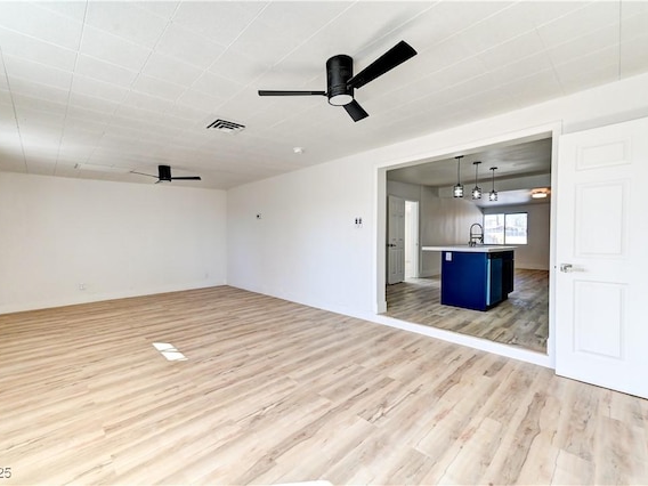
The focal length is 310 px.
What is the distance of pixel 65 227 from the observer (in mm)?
5892

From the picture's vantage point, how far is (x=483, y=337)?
12.4ft

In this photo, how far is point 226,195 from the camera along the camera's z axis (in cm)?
813

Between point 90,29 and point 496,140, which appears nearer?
point 90,29

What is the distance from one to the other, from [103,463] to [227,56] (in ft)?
8.82

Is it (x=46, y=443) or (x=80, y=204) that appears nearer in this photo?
(x=46, y=443)

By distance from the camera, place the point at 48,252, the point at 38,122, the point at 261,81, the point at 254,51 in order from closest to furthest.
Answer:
the point at 254,51
the point at 261,81
the point at 38,122
the point at 48,252

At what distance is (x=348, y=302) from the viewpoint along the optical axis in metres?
5.05

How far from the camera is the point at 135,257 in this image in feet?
22.2

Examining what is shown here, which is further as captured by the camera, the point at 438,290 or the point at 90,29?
the point at 438,290

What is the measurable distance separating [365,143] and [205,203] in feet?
16.8

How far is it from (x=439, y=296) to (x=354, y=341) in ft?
10.5

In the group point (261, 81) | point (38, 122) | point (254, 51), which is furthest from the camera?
point (38, 122)

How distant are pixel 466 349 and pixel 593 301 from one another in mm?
1289

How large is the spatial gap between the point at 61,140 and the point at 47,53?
2.31 m

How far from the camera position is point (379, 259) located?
4689 mm

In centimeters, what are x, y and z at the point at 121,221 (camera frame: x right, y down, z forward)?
(-448, -46, 655)

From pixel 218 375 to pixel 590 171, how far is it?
3.76 metres

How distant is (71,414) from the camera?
2.17 m

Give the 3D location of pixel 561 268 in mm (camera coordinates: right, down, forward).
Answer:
(2166, 235, 2894)

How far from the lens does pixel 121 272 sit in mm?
6564

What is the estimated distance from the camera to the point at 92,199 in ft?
20.3

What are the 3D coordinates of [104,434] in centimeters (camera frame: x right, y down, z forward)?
(-146, 126, 196)
